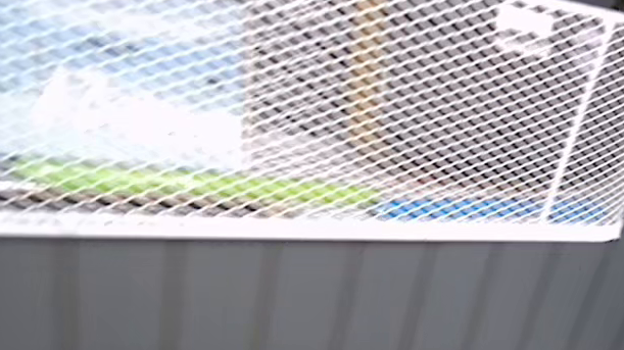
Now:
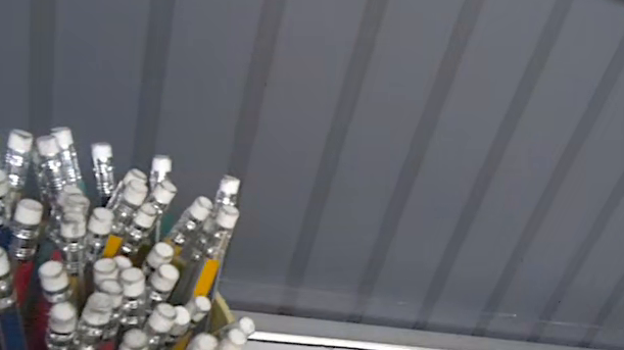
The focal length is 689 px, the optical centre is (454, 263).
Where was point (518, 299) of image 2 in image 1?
out of view
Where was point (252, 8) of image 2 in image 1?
out of view
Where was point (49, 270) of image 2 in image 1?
out of view
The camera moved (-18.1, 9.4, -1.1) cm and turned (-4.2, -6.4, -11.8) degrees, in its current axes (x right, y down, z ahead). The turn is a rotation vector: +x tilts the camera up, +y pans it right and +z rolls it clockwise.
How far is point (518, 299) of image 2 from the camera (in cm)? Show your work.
Match in image 1: out of view, so can't triangulate
Depth by eye ~ 58.9 cm
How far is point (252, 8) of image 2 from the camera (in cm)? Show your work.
Match in image 1: out of view, so can't triangulate
Depth by eye ~ 39.0 cm
